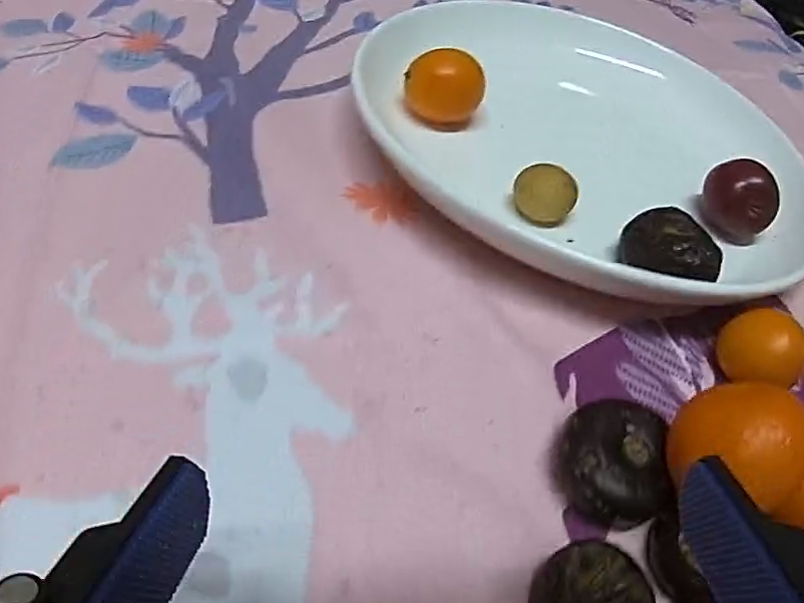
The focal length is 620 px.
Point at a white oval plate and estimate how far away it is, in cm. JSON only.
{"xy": [663, 89], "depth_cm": 36.9}
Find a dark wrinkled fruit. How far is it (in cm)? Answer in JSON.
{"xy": [670, 243], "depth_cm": 23.1}
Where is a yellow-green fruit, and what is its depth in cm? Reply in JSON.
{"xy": [544, 193], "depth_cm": 24.9}
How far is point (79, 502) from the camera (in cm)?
15.1
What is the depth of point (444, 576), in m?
0.163
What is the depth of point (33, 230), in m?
0.213
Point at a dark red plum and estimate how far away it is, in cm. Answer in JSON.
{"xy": [740, 198], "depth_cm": 26.5}
